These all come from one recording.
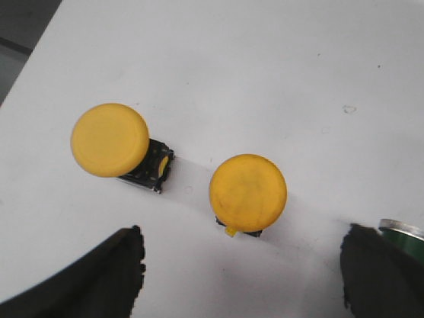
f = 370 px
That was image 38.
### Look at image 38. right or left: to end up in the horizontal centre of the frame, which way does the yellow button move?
right

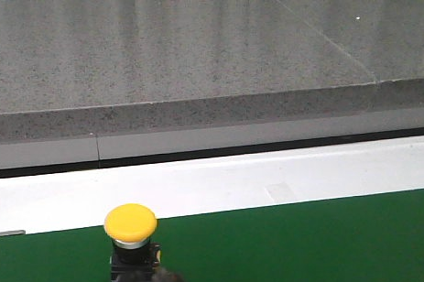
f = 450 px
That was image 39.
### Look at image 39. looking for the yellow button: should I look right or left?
left

